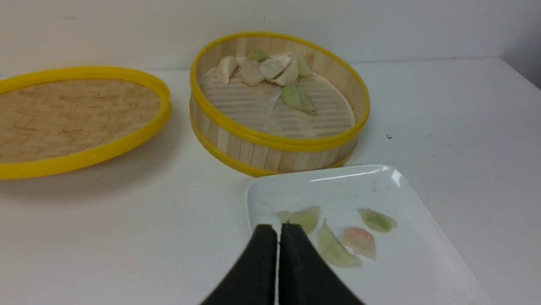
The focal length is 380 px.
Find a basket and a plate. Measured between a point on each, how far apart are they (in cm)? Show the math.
Basket: at (275, 140), depth ≈ 44.8 cm
Plate: at (419, 273), depth ≈ 43.2 cm
Gap in the image plane ≈ 22.2 cm
Depth gap = 44.8 - 43.2 = 1.6 cm
Distance = √(gap in the image plane² + depth gap²) = √(22.2² + 1.6²) = 22.3 cm
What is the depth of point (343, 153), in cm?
51.7
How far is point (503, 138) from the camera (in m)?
0.67
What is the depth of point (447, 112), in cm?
69.6
